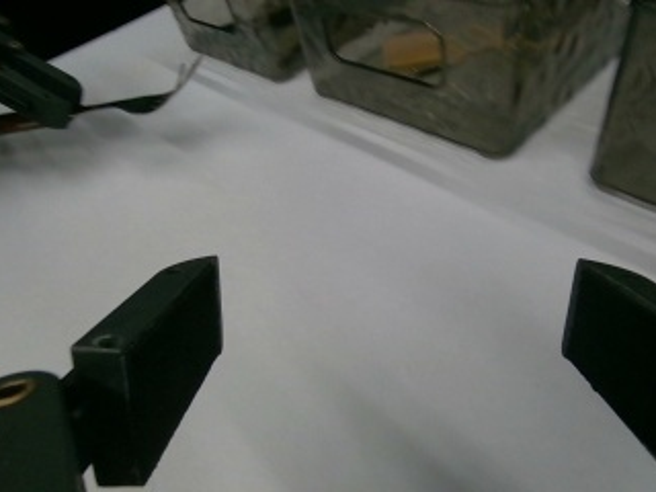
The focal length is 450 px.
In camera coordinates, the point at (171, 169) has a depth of 0.287 metres.
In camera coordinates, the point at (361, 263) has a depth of 0.195 metres.
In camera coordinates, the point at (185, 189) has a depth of 0.268 metres.
